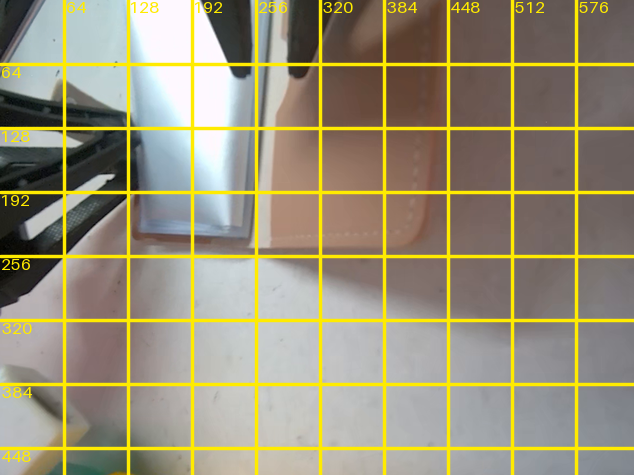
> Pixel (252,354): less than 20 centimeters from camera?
Yep
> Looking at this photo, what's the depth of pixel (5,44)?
31.4 centimeters
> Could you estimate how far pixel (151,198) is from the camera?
15.7 centimeters
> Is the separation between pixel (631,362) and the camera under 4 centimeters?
Nope
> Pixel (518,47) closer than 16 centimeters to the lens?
Yep
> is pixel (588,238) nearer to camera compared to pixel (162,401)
Yep
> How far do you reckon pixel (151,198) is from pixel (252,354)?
8.3 centimeters
